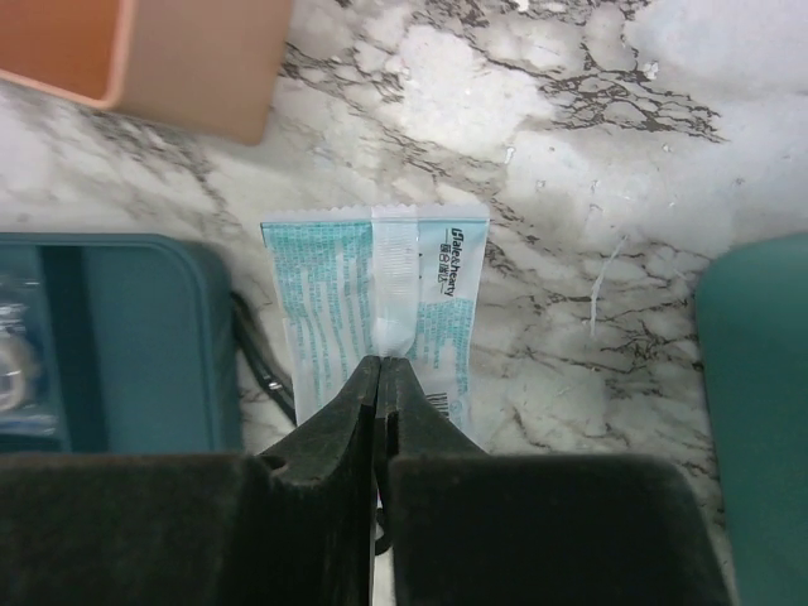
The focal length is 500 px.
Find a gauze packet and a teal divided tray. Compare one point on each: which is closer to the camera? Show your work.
Gauze packet: pixel (376, 280), depth ≈ 13.6 cm
Teal divided tray: pixel (128, 318), depth ≈ 23.2 cm
Compare the depths: 13.6 < 23.2
Closer to the camera: gauze packet
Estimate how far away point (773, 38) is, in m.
0.176
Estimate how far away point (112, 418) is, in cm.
24.4
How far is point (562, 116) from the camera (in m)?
0.191
